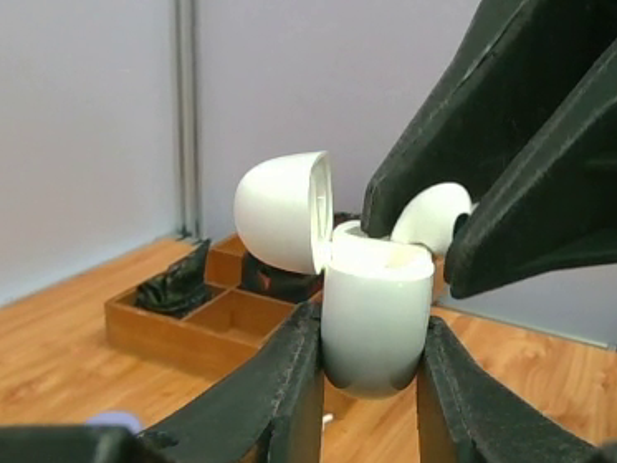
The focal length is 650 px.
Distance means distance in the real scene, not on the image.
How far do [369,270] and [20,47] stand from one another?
73.2cm

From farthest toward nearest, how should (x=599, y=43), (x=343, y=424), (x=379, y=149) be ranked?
(x=379, y=149)
(x=343, y=424)
(x=599, y=43)

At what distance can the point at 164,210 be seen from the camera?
100.3cm

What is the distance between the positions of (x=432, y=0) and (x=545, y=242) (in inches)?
27.94

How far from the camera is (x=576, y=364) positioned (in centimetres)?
65.0

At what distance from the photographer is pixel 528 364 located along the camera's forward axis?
0.653 meters

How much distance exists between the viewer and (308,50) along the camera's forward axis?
0.871 m

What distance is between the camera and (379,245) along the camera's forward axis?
121 millimetres

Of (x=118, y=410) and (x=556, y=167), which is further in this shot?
(x=118, y=410)

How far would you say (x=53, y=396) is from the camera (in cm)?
58.7

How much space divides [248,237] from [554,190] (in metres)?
0.059

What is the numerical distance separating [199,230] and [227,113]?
0.645 ft

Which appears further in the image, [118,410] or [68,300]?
[68,300]

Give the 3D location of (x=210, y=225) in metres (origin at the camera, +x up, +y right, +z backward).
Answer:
(0.008, -0.150, -1.032)

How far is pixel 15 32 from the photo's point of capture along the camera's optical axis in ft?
2.392

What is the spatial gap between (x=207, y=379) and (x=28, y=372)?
164 millimetres

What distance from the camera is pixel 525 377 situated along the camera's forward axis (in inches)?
25.02

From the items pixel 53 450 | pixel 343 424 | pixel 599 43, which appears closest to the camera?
pixel 53 450

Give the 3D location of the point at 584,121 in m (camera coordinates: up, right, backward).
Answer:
(0.021, 0.053, -0.119)

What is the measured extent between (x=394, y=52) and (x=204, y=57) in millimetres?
294

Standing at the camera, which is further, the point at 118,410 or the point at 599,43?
the point at 118,410

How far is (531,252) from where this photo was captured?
0.127 meters

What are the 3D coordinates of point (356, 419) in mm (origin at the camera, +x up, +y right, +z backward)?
(-165, 43, -562)
